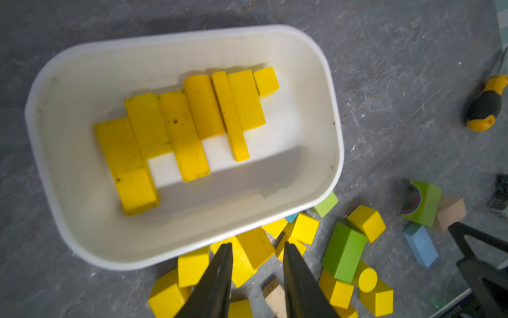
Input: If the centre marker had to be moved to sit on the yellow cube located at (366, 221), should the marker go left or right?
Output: right
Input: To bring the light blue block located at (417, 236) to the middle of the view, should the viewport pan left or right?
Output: right
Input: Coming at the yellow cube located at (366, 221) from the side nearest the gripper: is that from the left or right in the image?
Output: left
